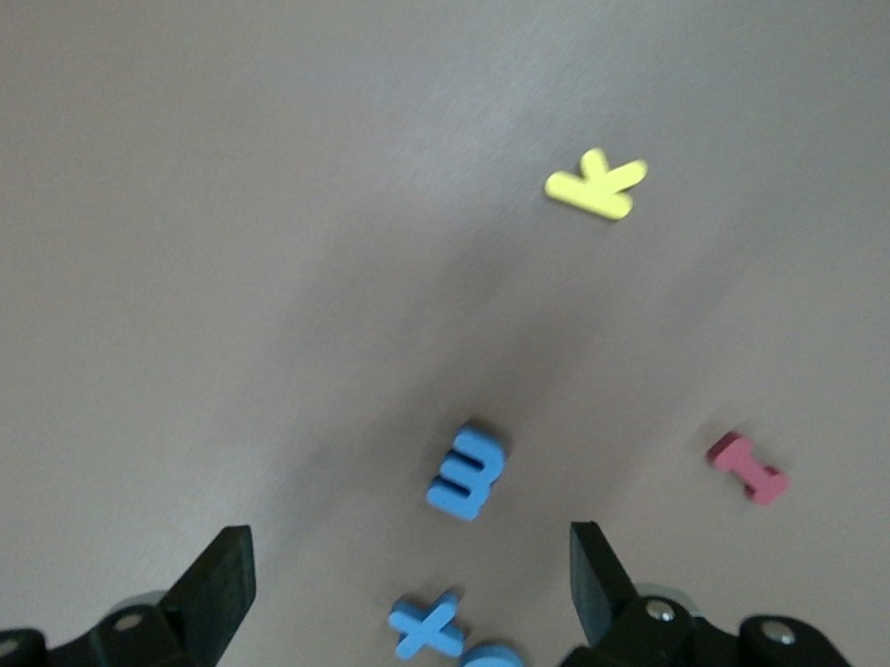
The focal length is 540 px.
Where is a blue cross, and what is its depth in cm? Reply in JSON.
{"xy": [431, 628], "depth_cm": 24.5}
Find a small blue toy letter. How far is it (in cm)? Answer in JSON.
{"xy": [470, 468], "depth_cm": 22.8}
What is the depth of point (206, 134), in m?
0.211
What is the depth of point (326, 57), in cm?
20.3
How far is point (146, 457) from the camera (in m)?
0.242
